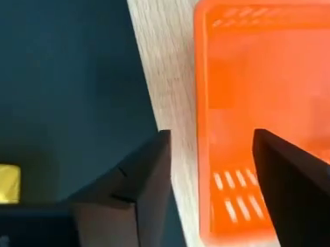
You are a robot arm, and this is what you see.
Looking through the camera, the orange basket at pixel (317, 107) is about 21 cm away.
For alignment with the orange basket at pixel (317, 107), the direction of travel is right.
